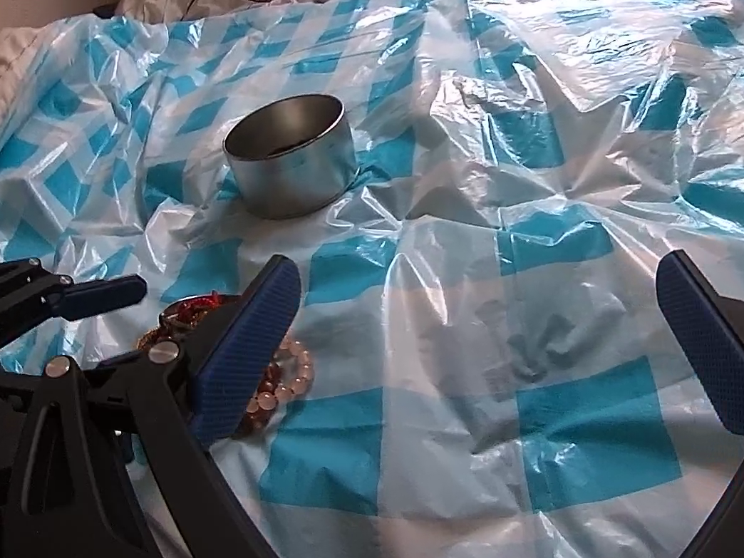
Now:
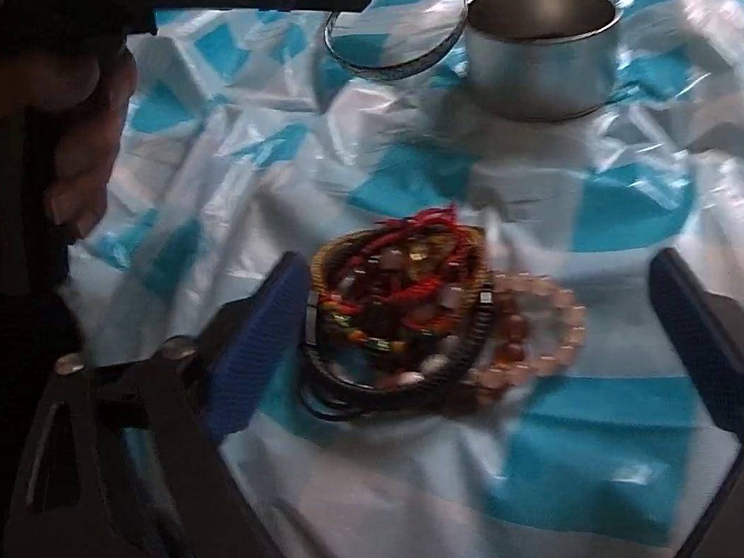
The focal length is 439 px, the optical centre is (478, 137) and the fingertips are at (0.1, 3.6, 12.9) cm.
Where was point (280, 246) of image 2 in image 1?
[118, 338]
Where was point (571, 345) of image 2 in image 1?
[301, 379]
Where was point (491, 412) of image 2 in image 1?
[261, 432]
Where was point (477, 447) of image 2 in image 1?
[252, 456]
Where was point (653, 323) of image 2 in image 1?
[357, 354]
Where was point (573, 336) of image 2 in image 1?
[304, 372]
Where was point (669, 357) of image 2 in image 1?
[367, 376]
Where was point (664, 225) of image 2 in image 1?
[372, 279]
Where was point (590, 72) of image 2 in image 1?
[326, 168]
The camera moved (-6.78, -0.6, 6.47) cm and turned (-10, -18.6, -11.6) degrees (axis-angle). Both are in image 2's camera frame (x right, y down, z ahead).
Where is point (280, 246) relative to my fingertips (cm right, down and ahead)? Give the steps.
In image 1: (118, 338)
Lens distortion: too large to triangulate
Estimated depth ~ 17.8 cm
Right of the camera ~ -8.9 cm
Down from the camera ~ 4.9 cm
Offset = (right, down, depth) - fingertips = (-8.9, 4.9, 17.8) - (0.1, 3.6, 12.9) = (-9.0, 1.3, 4.9) cm
Between the fingers? no
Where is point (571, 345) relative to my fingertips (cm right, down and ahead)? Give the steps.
In image 1: (301, 379)
Lens distortion: too large to triangulate
Estimated depth ~ 13.4 cm
Right of the camera ~ 3.1 cm
Down from the camera ~ 7.0 cm
Offset = (right, down, depth) - fingertips = (3.1, 7.0, 13.4) - (0.1, 3.6, 12.9) = (3.0, 3.4, 0.5) cm
Between the fingers? no
